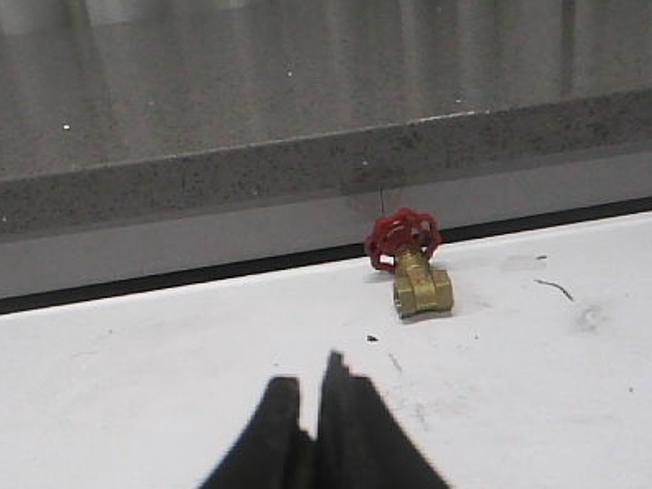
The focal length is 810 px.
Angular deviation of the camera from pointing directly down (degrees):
65 degrees
